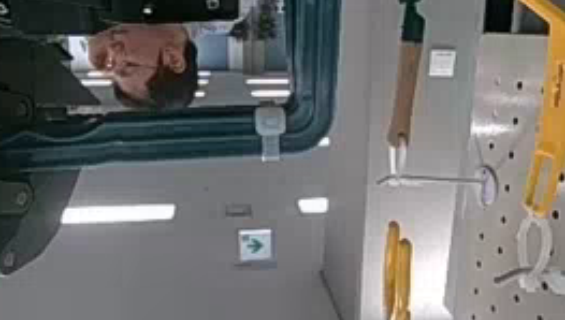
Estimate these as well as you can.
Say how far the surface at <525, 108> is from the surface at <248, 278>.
9.6ft
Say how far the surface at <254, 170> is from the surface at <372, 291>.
5.9ft
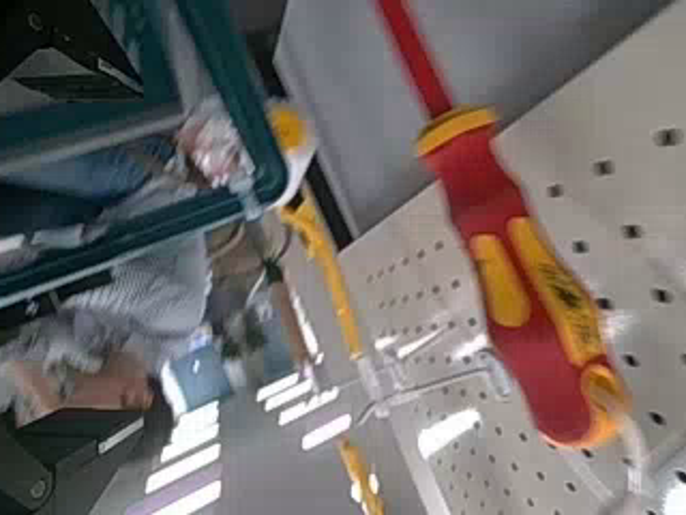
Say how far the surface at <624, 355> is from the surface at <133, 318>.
3.5ft
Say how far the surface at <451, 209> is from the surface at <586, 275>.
0.4ft
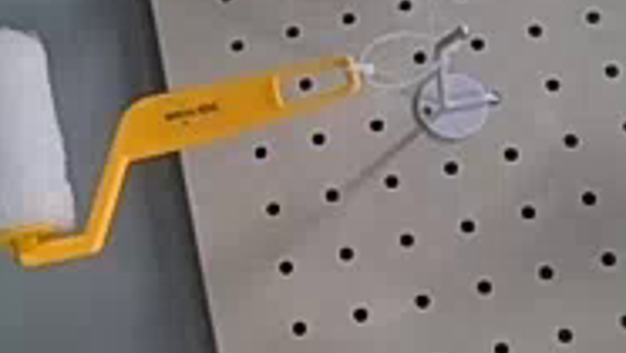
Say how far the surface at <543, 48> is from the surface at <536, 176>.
0.2ft
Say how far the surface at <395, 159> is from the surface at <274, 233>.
0.2ft
